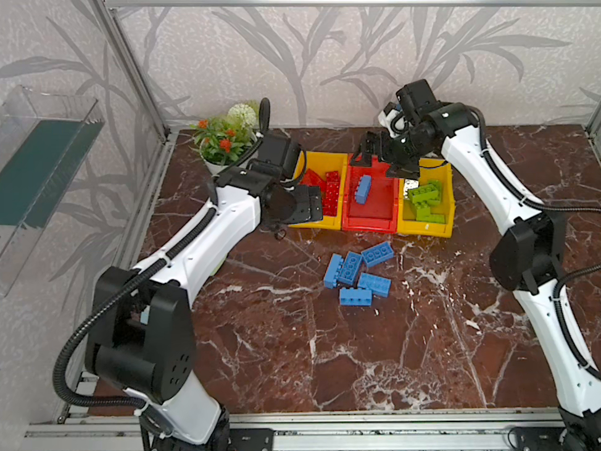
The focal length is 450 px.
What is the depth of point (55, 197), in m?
0.683
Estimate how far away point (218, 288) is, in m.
0.939
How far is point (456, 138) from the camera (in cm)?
71.9
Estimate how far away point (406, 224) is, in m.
0.989
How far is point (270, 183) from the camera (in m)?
0.638
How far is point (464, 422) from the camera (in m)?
0.800
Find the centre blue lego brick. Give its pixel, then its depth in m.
(380, 286), 0.932 m
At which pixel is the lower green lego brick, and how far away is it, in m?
(426, 196), 1.043 m
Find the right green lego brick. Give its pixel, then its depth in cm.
(424, 214), 102.8 cm
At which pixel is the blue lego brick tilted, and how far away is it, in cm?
(347, 272), 94.4 cm
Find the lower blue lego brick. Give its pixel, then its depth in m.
(355, 296), 0.906 m
